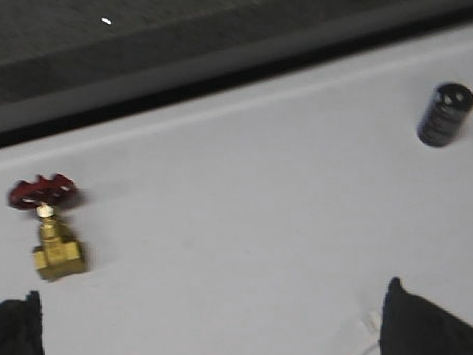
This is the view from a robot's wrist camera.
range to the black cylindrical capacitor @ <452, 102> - 0.39 metres
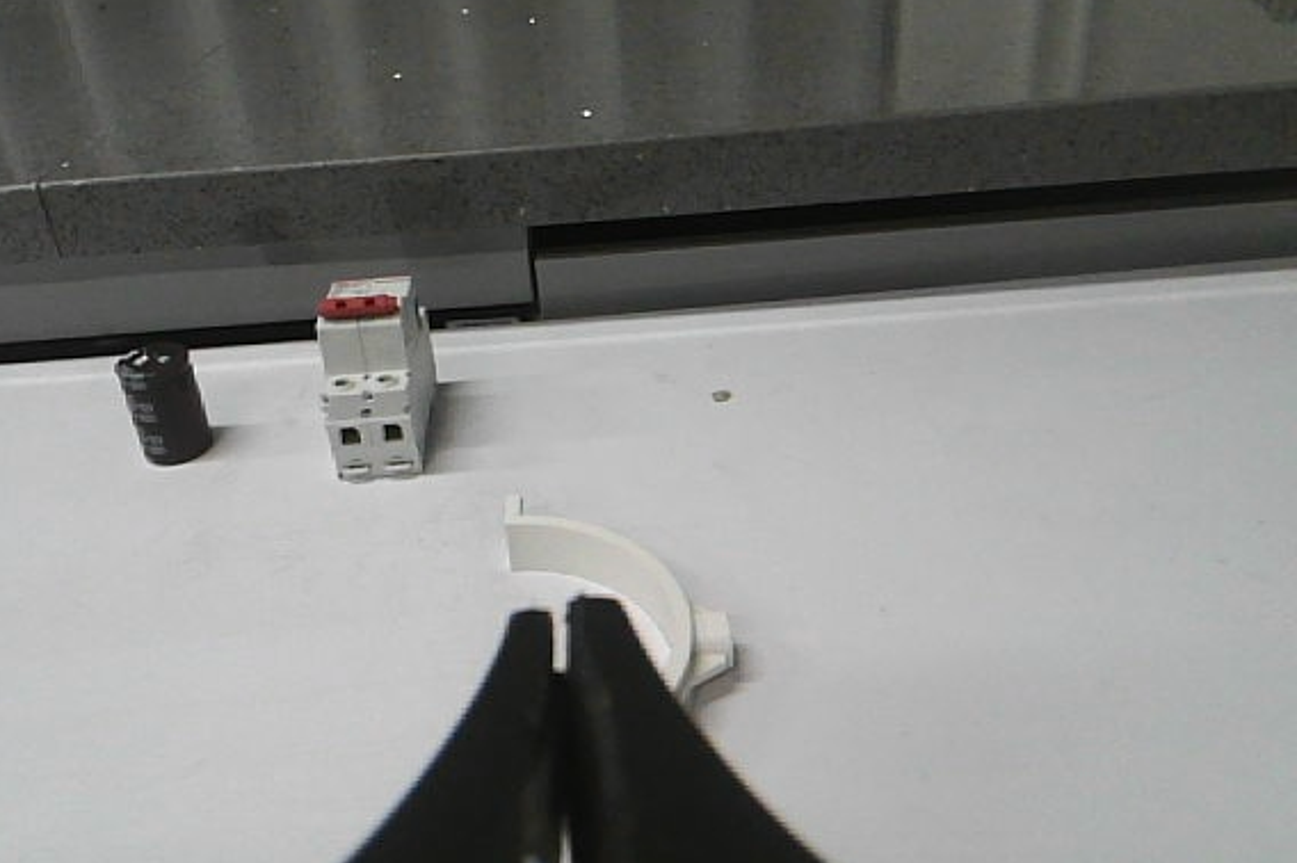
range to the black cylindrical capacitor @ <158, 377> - 0.48 metres
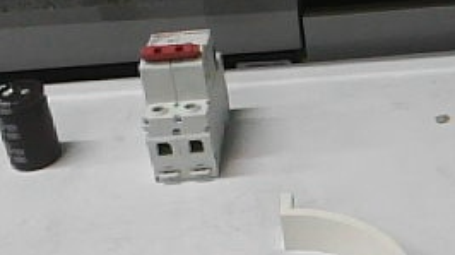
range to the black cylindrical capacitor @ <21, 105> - 0.48 metres
